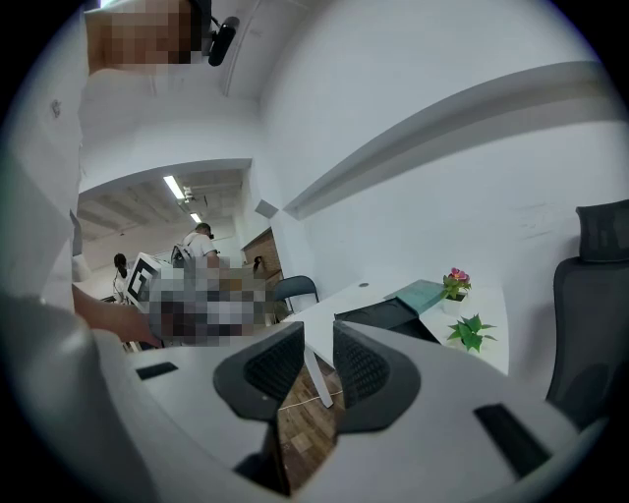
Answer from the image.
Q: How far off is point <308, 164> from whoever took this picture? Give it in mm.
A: 920 mm.
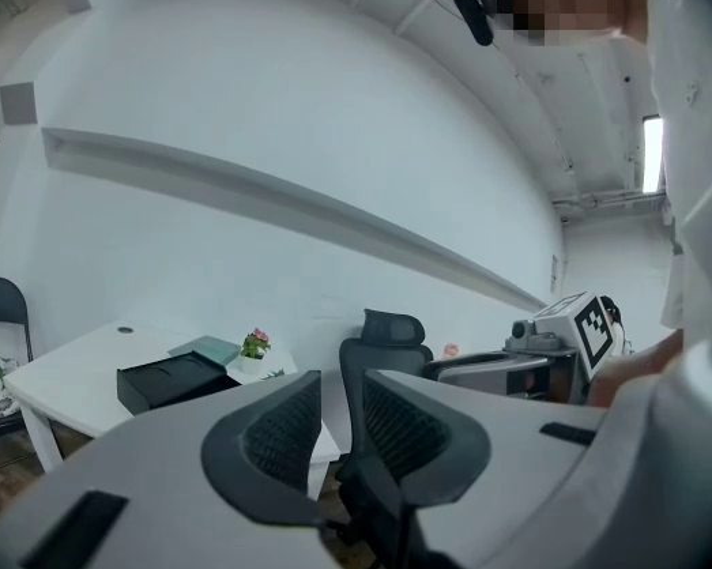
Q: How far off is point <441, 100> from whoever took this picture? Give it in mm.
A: 1177 mm.
